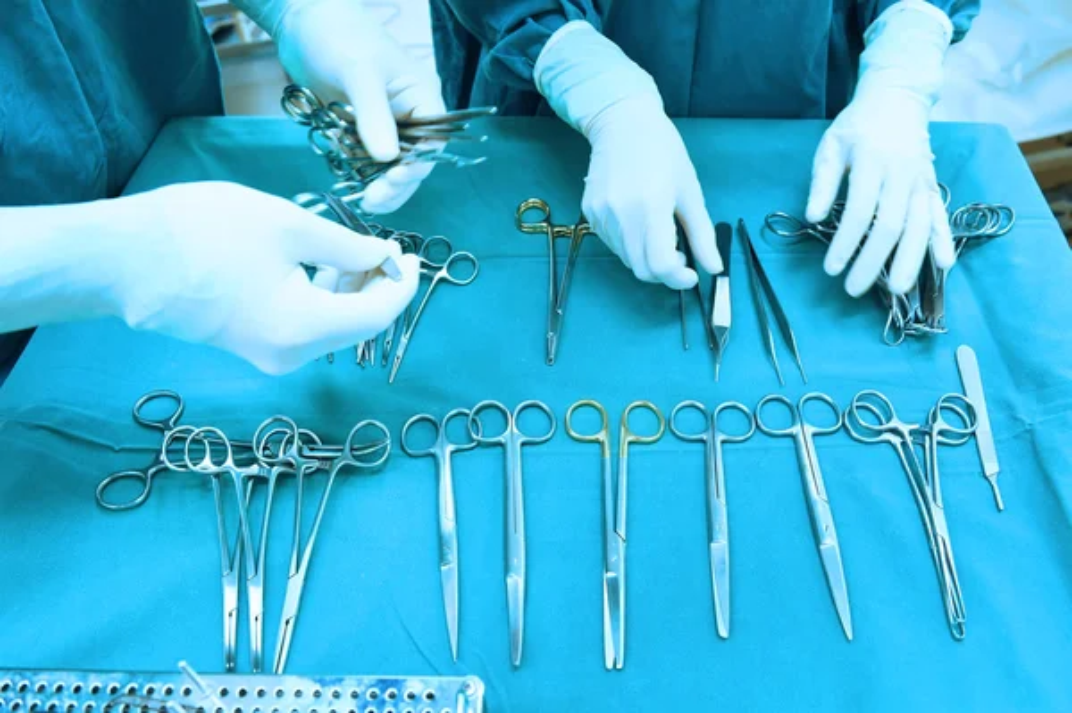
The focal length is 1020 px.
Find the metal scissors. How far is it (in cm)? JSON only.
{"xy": [513, 504], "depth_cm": 63.6}
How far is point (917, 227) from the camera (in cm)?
72.8
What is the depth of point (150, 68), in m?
0.864
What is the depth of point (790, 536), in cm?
63.4
